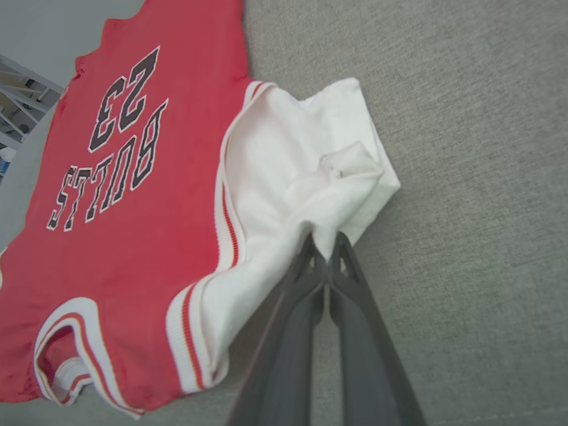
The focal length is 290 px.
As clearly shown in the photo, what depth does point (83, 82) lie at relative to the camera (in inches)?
14.88

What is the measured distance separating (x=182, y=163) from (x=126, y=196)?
60 mm

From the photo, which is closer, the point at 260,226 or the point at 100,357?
the point at 260,226

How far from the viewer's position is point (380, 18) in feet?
0.475

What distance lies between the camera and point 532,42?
10.2 cm

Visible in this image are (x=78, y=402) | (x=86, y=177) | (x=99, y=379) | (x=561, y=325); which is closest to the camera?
(x=561, y=325)

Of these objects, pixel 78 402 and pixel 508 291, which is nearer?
pixel 508 291

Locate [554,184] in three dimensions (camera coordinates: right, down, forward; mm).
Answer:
(93, -10, 89)

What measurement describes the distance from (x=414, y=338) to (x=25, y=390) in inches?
11.60

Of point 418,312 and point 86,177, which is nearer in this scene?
point 418,312

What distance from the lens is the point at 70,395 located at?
0.701 ft

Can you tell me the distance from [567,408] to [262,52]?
224 millimetres

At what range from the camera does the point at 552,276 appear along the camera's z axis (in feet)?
0.279

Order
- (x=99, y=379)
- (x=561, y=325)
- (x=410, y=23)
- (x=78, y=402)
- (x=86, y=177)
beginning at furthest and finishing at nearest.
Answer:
(x=86, y=177)
(x=78, y=402)
(x=99, y=379)
(x=410, y=23)
(x=561, y=325)

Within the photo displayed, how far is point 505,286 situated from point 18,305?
1.153ft

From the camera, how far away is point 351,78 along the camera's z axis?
139mm

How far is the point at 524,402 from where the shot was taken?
0.271 ft

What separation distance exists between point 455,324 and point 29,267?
1.126 ft

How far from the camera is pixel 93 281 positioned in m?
0.210

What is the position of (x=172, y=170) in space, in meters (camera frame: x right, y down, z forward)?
(-0.072, -0.028, 0.196)

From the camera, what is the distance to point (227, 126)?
6.76 inches

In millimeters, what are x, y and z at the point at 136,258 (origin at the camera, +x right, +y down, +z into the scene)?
(-91, 29, 190)

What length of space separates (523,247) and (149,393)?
18.3cm
